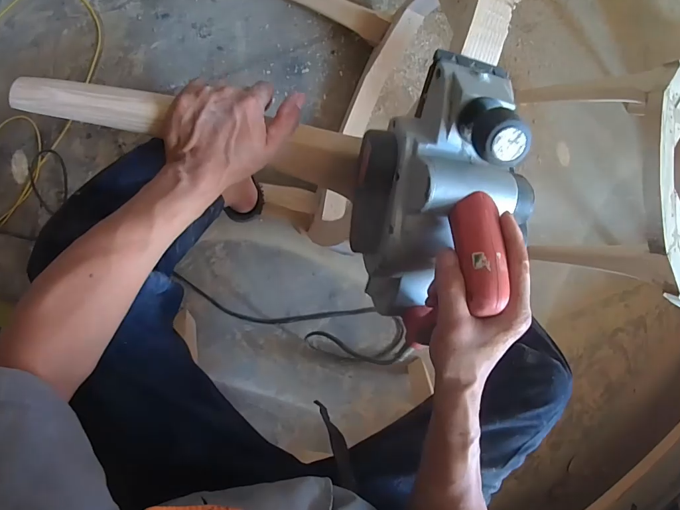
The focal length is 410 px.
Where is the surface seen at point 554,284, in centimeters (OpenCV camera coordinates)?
(57.9, 7.3, 99.8)

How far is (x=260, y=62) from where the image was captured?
2.556 ft

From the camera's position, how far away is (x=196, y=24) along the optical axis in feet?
2.40

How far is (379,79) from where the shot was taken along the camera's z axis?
775mm

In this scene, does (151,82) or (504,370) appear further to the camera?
(151,82)

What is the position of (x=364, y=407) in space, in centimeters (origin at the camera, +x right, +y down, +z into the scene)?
(5.3, 35.8, 91.7)

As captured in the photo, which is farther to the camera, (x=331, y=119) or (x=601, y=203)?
(x=601, y=203)

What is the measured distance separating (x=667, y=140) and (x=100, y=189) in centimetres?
75.7

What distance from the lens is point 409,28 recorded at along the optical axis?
2.314 ft

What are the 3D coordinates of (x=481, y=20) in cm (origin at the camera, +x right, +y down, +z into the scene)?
(13.9, -24.8, 35.5)

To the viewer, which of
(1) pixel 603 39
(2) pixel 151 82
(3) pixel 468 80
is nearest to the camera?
(3) pixel 468 80

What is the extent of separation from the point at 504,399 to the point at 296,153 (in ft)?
1.27

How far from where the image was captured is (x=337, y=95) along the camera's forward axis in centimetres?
81.8

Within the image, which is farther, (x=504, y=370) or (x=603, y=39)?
(x=603, y=39)

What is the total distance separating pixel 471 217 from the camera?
306mm

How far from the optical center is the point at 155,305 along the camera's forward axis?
1.146 ft

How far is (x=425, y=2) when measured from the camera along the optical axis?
0.64 metres

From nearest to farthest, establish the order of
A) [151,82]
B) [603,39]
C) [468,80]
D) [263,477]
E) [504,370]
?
[468,80]
[263,477]
[504,370]
[151,82]
[603,39]

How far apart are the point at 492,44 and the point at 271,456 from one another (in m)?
0.53

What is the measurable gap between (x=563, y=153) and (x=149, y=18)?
3.474 feet

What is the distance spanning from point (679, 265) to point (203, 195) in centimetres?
71.6

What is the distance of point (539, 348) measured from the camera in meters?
0.53

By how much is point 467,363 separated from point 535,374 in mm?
262
